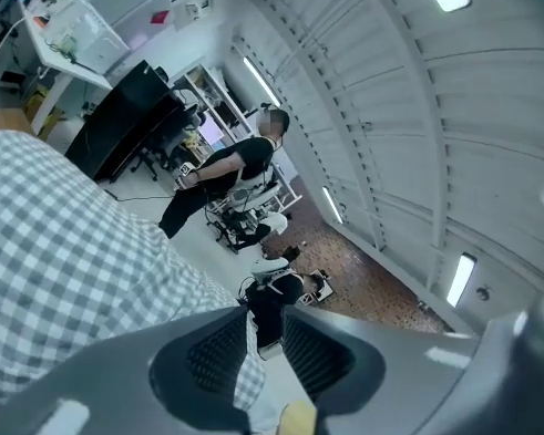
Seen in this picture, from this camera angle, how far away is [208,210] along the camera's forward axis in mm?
3356

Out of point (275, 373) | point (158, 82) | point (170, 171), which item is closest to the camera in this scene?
point (158, 82)

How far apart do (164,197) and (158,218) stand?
1.705 ft

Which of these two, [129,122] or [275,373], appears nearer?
[129,122]

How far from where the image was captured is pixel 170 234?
1.20 m

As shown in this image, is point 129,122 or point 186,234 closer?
point 129,122

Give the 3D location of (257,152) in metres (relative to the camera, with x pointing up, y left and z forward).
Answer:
(0.451, 0.096, 1.114)

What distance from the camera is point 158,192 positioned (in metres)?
2.02

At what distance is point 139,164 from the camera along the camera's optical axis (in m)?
1.75

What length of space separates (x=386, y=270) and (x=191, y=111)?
474.8cm

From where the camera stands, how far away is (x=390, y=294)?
2.94m

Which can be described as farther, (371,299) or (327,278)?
(327,278)

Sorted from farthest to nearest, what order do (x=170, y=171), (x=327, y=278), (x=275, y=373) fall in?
(x=327, y=278) → (x=170, y=171) → (x=275, y=373)

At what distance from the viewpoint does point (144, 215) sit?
4.887 feet

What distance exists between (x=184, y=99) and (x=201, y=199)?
1.36m

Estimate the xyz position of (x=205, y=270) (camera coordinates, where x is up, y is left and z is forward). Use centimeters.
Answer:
(-66.2, 82.6, 193.7)

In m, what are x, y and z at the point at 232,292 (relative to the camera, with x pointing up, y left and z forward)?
(-1.044, 0.548, 2.152)

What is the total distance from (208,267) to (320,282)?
140.9 cm

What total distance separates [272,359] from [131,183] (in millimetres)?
2757

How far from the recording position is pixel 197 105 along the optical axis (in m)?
1.71

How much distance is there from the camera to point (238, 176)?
117.6 cm

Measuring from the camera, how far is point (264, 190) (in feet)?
4.43

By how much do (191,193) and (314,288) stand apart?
1.50 metres
